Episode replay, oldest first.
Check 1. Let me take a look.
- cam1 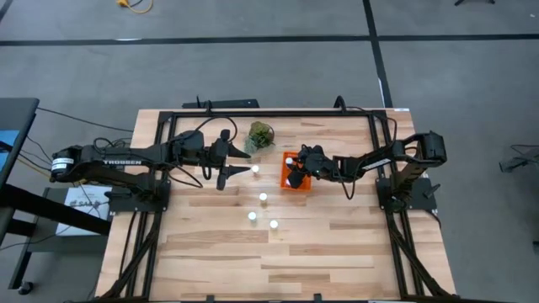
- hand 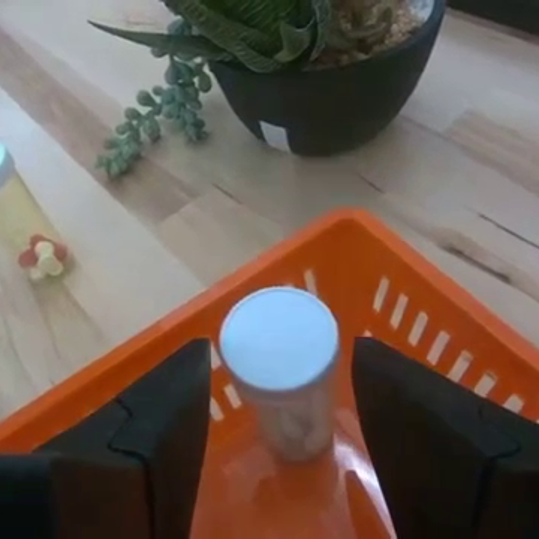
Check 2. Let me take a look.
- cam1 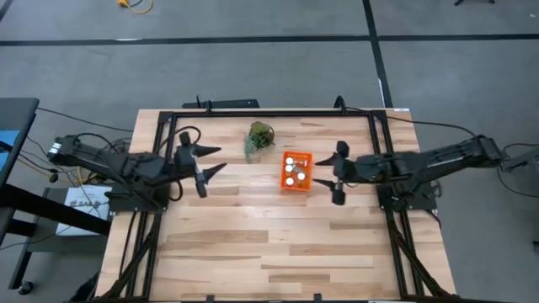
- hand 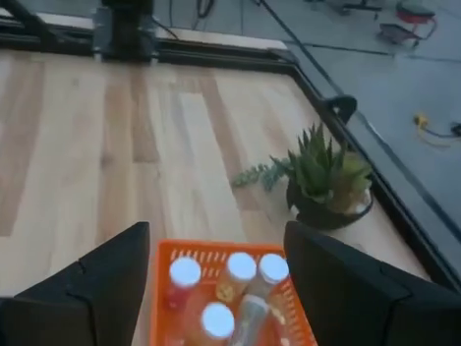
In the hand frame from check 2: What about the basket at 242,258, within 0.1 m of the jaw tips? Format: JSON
{"answer": false}
